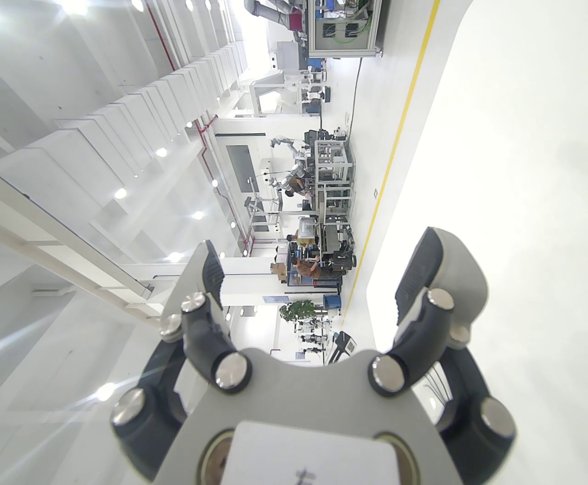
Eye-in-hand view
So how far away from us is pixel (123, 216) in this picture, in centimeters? 444.1 cm
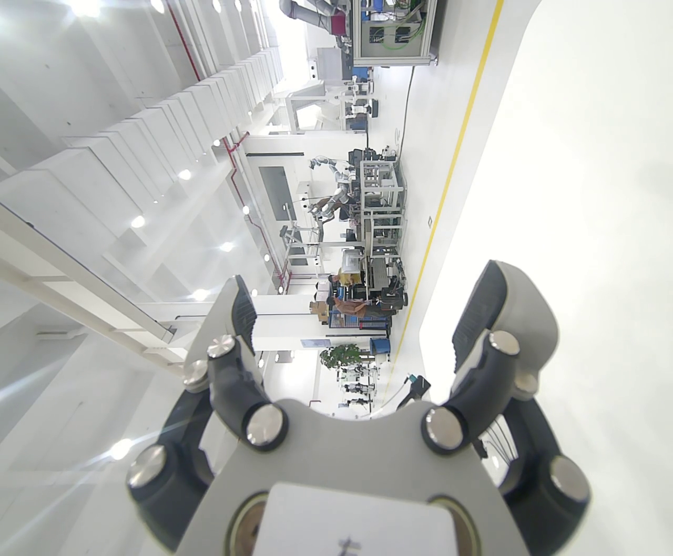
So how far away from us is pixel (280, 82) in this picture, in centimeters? 647.8 cm
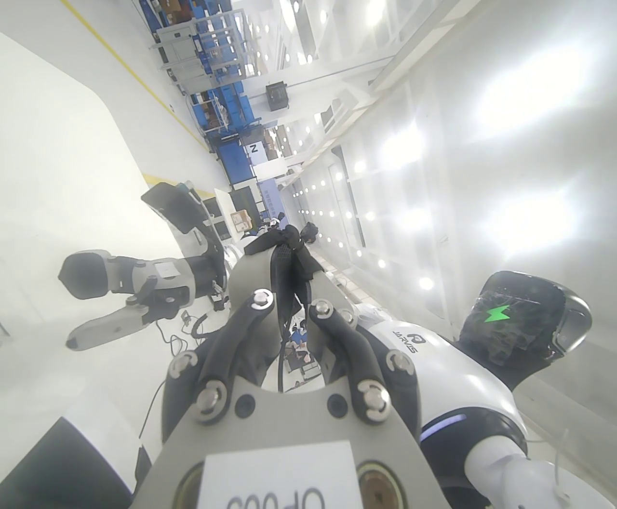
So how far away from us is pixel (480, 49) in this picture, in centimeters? 304.6 cm
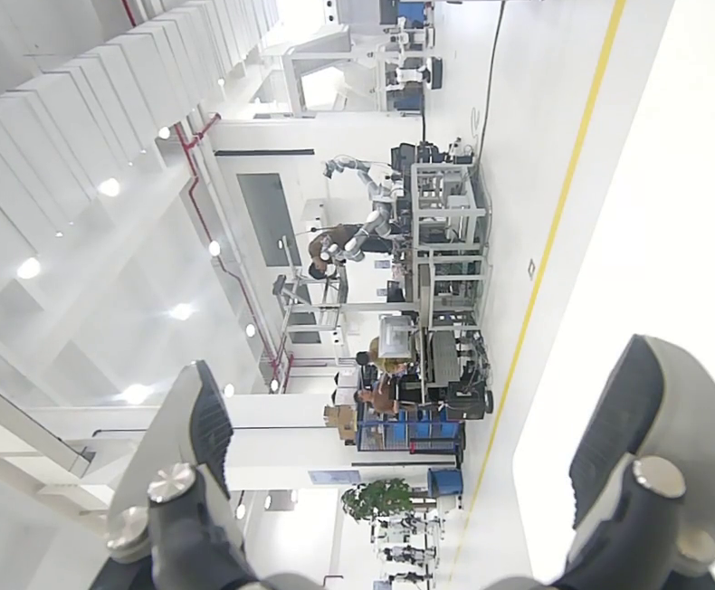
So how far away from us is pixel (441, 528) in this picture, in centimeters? 640.1 cm
